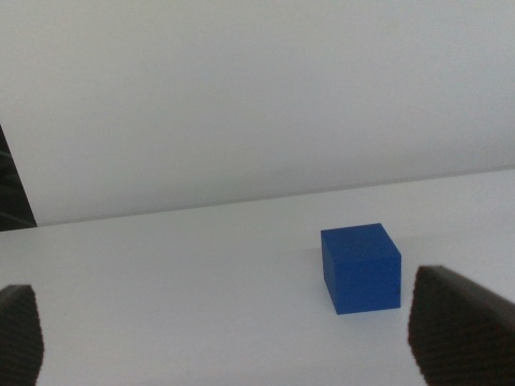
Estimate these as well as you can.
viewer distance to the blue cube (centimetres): 36.9
